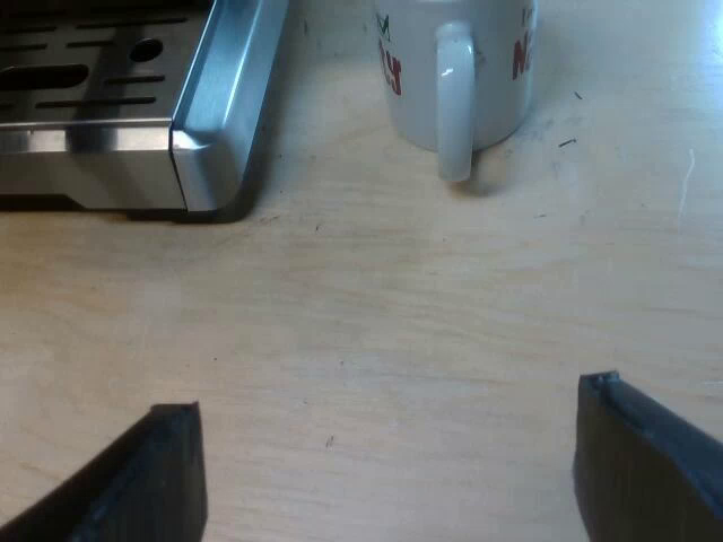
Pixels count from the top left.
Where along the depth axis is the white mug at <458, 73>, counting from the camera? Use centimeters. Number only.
30.2
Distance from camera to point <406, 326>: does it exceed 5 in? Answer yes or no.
Yes.
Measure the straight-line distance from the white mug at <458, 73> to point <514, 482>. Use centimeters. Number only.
17.4
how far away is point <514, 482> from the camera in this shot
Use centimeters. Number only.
27.6
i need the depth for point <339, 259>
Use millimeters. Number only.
348
